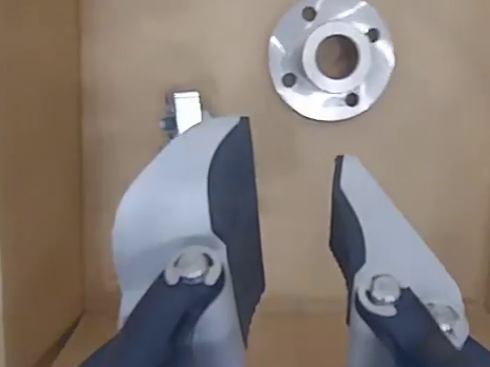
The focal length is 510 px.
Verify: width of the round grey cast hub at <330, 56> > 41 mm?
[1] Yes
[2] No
[1]
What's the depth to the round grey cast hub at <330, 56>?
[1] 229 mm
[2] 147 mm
[1]
